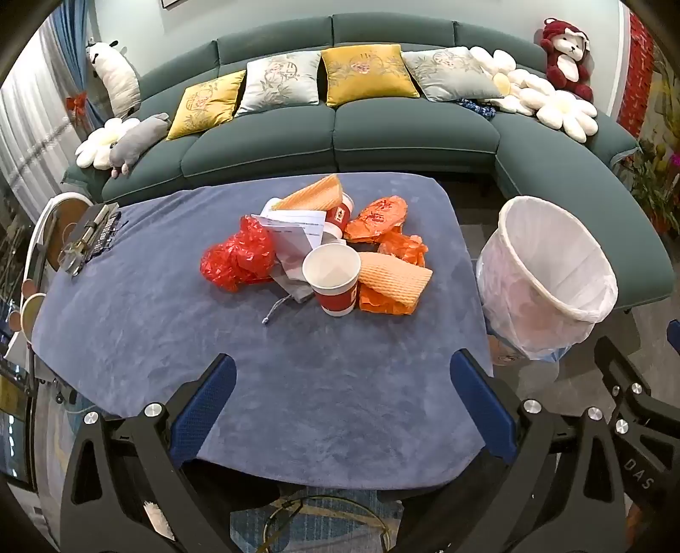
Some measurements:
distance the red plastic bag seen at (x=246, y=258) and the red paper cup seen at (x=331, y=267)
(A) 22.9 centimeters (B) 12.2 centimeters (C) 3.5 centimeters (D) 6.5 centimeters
(B) 12.2 centimeters

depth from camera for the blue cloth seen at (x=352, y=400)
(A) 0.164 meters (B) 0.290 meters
(B) 0.290 meters

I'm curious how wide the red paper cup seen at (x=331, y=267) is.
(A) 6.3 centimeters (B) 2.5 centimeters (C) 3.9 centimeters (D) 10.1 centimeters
(A) 6.3 centimeters

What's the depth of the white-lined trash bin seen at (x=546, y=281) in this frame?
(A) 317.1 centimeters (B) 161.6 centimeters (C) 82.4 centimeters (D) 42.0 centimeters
(D) 42.0 centimeters

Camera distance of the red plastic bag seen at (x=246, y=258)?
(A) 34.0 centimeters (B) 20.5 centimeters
(A) 34.0 centimeters

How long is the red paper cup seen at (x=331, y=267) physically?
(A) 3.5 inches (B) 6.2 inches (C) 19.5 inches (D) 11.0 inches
(A) 3.5 inches

